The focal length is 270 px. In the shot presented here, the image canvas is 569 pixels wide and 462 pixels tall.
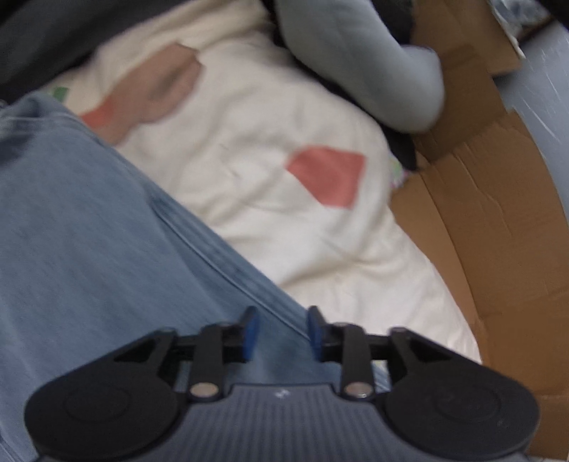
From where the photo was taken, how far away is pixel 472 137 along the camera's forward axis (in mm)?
291

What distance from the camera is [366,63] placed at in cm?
16.5

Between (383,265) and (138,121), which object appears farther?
(383,265)

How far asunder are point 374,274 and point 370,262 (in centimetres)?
1.2

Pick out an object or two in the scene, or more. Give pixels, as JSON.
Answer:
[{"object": "light blue denim garment", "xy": [89, 249]}]

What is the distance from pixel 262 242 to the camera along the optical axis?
173 millimetres

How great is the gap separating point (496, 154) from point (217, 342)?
408mm

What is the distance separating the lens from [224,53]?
17.1 cm

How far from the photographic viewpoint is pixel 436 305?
265mm

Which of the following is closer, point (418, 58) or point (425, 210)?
point (418, 58)

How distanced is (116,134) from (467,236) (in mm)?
469

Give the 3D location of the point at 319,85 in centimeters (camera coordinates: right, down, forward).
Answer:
(3.2, -13.3, 19.4)

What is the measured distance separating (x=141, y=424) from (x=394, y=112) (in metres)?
0.27

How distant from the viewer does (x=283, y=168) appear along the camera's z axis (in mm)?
178

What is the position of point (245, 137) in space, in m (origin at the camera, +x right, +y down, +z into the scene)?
(-0.023, -0.072, 0.170)

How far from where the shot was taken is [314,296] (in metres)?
0.19

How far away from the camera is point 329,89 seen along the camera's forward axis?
197mm
